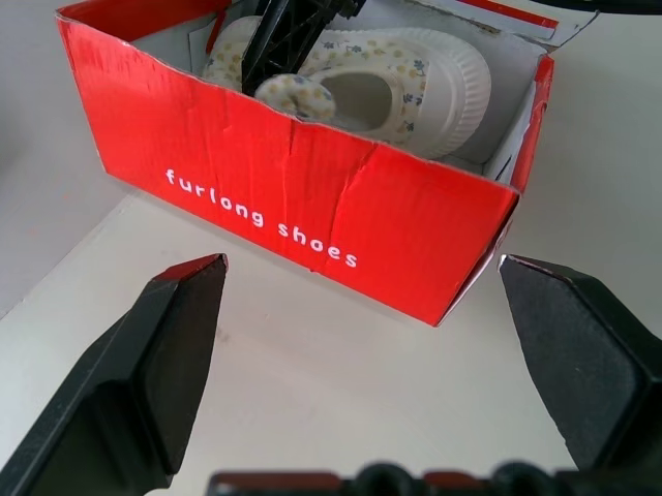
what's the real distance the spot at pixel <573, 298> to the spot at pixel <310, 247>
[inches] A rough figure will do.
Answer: 5 in
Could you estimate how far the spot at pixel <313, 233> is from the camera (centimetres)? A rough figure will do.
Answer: 17 cm
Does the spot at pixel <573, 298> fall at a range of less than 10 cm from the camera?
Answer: yep
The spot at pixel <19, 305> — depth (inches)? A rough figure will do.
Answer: 8 in
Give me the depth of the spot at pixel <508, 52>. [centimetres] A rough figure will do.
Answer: 22 cm
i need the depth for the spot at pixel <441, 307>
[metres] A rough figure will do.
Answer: 0.17 m
